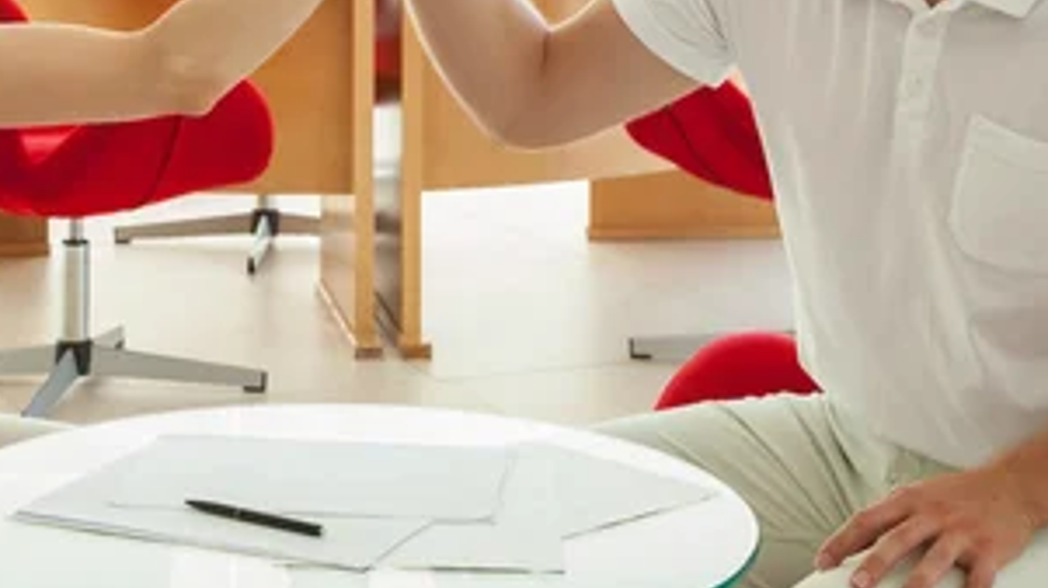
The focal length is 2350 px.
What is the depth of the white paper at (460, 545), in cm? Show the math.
Opposite edges: (380, 564), (563, 564)
Physical span ≈ 13.5 cm
Apparent span = 563 - 380 = 183 px
Depth = focal length × physical span / apparent span = 2350 × 13.5 / 183 = 173.4 cm
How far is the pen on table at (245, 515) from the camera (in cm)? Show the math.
Opposite edges: (184, 503), (323, 531)
Physical span ≈ 10.7 cm
Apparent span = √((323 - 184)² + (531 - 503)²) = 142 px
Depth = focal length × physical span / apparent span = 2350 × 10.7 / 142 = 177.1 cm
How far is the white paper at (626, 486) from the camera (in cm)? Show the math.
Opposite edges: (523, 447), (707, 497)
Physical span ≈ 15.4 cm
Apparent span = √((707 - 523)² + (497 - 447)²) = 191 px
Depth = focal length × physical span / apparent span = 2350 × 15.4 / 191 = 189.5 cm
